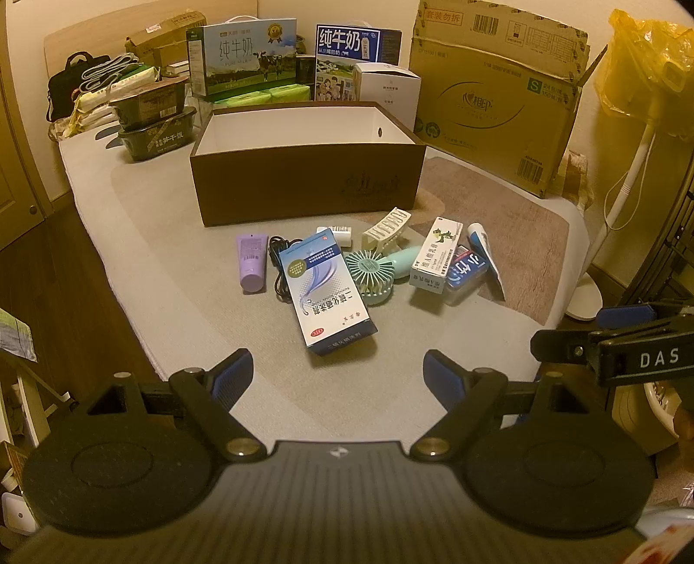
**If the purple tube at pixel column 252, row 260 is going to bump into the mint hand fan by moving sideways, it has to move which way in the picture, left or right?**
right

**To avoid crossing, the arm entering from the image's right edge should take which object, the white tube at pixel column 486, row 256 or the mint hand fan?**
the white tube

